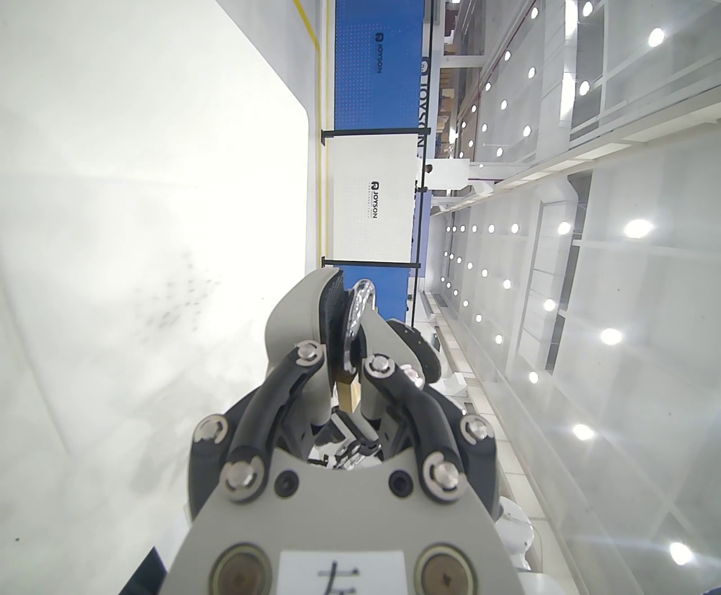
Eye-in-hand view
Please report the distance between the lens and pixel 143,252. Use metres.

0.24 m

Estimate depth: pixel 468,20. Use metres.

8.17 m

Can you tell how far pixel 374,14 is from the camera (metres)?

2.56 m

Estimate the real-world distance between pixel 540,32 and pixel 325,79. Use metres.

7.80 m

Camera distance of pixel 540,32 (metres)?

6.33 m

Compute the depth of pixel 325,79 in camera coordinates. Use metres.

2.81 m

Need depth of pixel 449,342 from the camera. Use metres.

8.96 m

